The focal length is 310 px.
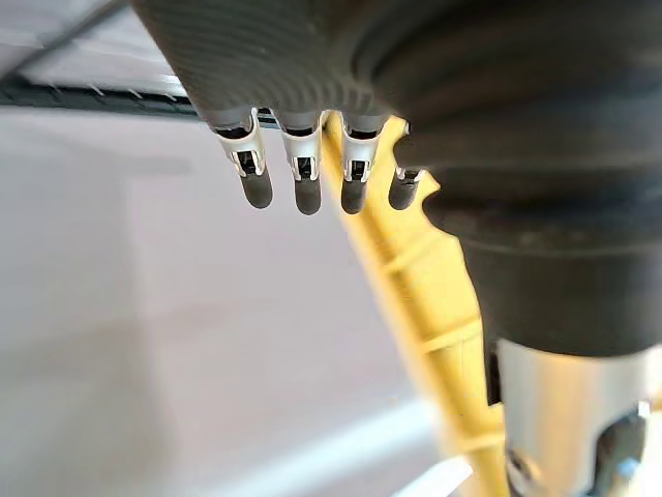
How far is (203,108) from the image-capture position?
0.08 meters

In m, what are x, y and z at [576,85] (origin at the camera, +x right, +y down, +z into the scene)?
(0.032, -0.024, 0.042)

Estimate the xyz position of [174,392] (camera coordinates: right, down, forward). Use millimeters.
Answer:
(-336, 273, 634)

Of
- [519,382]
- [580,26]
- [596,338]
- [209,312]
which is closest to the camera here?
[580,26]

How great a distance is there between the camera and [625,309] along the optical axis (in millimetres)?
59

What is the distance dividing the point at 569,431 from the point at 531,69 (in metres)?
0.12

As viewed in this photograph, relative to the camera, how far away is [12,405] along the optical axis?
522mm

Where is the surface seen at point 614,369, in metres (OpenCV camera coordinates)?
(0.087, 0.035, 0.098)

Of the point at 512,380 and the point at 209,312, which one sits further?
the point at 209,312

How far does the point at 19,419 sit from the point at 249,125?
0.71 meters

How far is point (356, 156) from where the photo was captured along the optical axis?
0.16 metres

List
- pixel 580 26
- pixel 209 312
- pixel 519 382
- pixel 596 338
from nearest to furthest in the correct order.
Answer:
pixel 580 26
pixel 596 338
pixel 519 382
pixel 209 312

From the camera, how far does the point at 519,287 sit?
0.224 feet

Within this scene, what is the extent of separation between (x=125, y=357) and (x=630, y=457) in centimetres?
75.4

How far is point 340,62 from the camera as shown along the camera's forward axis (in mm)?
61

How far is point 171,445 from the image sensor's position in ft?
1.94

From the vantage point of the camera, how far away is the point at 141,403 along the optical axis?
1.981ft

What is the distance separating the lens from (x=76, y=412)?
0.55 metres

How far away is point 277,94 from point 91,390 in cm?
73.4

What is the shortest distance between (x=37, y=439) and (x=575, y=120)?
78.8cm

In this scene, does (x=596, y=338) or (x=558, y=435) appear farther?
(x=558, y=435)

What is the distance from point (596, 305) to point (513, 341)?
2.2cm
